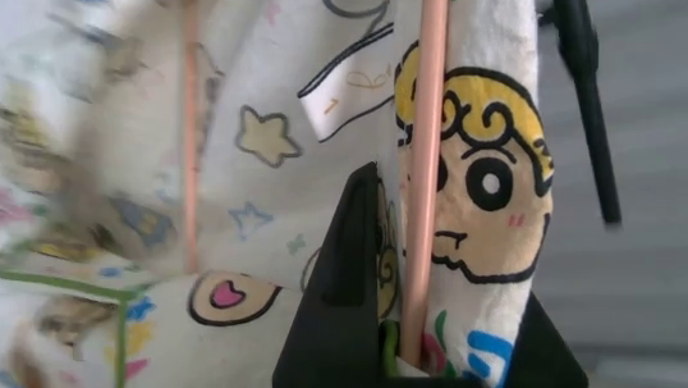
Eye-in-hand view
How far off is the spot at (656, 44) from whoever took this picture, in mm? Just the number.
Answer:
853
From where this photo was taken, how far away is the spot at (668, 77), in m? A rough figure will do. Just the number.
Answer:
0.88
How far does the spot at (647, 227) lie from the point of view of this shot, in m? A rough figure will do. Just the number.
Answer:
1.12
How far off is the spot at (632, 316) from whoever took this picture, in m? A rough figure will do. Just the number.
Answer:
1.27
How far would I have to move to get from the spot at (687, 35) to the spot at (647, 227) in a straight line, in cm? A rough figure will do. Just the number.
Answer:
54
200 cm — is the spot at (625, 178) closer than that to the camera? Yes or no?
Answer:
Yes
